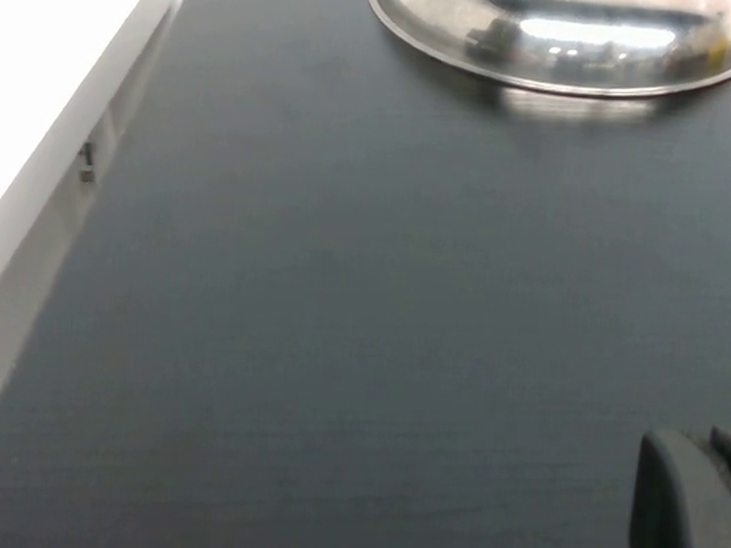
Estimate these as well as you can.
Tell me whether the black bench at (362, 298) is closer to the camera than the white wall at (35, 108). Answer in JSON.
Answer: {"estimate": true}
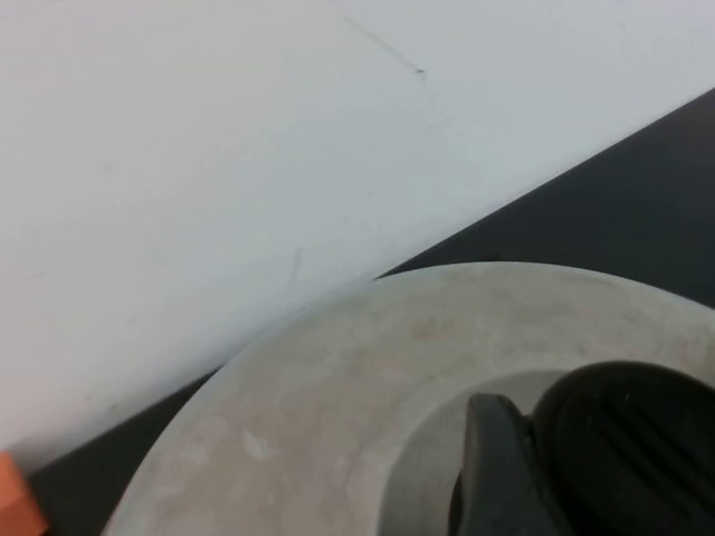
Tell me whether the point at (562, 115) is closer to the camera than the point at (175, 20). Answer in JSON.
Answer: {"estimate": false}
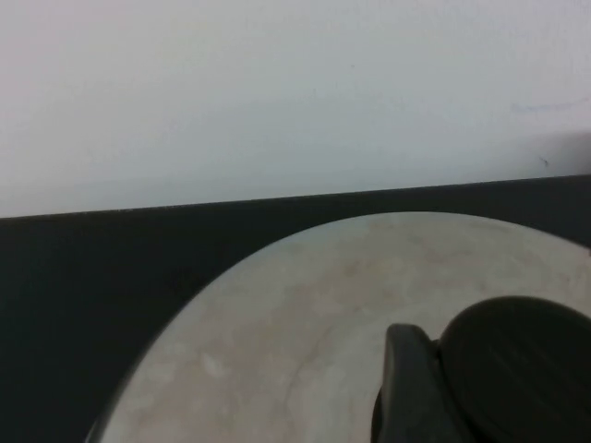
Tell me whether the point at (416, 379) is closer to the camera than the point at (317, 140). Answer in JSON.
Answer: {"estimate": true}
